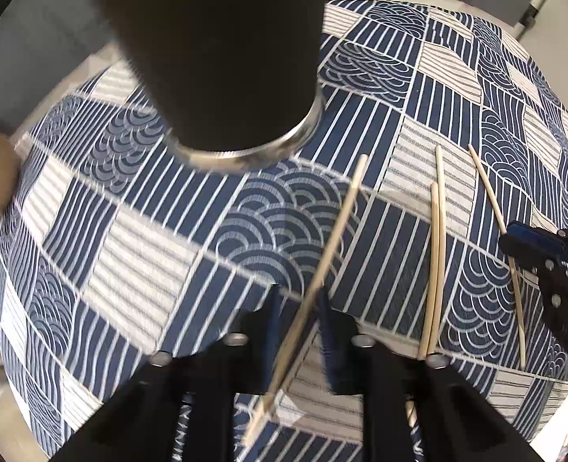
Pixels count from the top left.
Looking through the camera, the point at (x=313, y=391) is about 5 inches away.
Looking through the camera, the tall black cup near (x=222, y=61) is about 3 inches away.
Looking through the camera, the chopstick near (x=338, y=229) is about 5 inches away.
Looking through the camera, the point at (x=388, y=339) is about 5 inches away.
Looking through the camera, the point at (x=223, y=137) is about 5 inches away.
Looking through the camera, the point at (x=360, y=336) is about 3 inches away.
